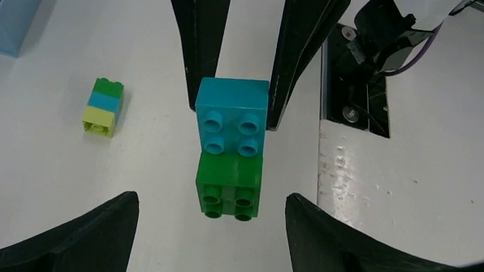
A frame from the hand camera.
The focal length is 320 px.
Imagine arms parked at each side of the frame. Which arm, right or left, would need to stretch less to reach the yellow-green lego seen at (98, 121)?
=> left
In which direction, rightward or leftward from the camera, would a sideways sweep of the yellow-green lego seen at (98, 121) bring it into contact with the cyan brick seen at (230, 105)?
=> rightward
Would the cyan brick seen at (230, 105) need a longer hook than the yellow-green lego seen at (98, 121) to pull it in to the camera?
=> no
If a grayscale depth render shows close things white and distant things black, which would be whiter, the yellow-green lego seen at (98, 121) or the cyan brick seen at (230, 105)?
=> the cyan brick
